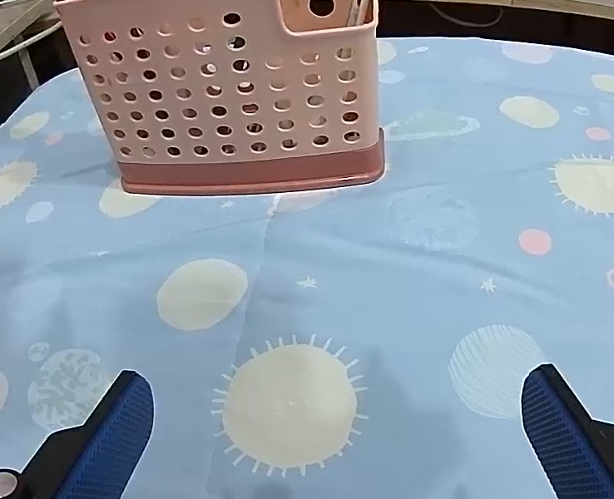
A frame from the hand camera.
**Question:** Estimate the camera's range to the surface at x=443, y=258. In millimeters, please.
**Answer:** 273 millimeters.

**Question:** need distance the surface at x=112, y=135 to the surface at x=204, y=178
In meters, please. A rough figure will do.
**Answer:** Around 0.07 meters, point to point.

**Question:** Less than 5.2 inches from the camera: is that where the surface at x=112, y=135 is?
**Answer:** No

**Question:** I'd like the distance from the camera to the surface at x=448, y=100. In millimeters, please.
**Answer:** About 381 millimeters.

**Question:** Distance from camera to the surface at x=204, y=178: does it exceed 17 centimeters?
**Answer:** Yes

